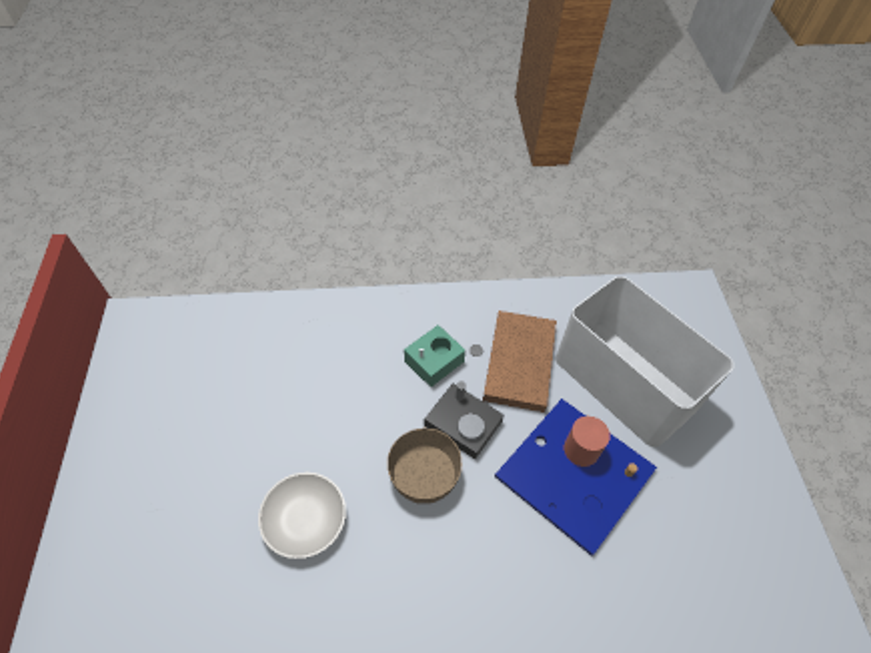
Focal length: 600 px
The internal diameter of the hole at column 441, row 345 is 30mm.
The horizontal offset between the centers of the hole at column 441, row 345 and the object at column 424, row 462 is 183mm.
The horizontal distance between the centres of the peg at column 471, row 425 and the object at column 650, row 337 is 246mm.
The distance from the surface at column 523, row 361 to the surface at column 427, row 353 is 140mm.
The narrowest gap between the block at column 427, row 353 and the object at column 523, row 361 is 36mm.
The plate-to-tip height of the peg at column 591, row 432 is 53mm.
